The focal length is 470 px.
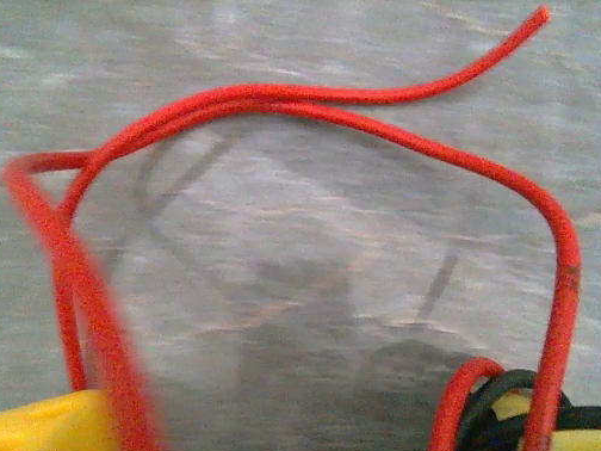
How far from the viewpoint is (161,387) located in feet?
0.322

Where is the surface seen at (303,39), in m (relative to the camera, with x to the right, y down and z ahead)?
(0.001, -0.044, 0.112)

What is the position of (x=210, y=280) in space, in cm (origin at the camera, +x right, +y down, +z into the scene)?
(-2.0, 1.2, 10.2)

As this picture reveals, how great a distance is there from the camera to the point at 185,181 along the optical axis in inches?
4.17

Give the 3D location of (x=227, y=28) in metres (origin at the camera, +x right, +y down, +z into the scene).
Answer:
(-0.018, -0.047, 0.112)

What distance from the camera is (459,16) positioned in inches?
4.51

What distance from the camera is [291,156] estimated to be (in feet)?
0.353

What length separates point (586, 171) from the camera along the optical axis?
0.357ft

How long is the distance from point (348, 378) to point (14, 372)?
0.073 metres

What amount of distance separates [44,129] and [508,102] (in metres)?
0.108

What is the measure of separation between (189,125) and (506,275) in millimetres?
78

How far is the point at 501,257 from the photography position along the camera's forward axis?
10.5cm

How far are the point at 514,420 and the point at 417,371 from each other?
0.026 metres

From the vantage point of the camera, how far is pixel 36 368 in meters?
0.098

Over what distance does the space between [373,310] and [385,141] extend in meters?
0.038

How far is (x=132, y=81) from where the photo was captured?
4.31 inches

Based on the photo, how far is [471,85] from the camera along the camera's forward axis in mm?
112
